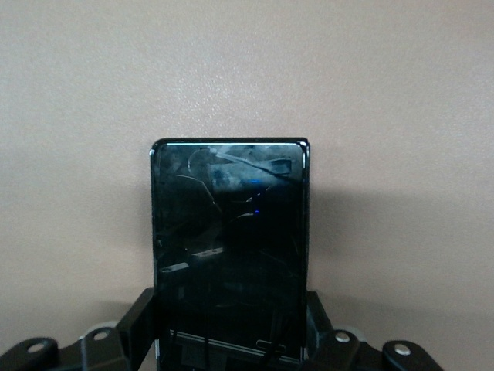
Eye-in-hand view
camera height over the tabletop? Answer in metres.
The camera is at 0.141 m.
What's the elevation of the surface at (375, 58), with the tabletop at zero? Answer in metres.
Its height is 0.000 m.
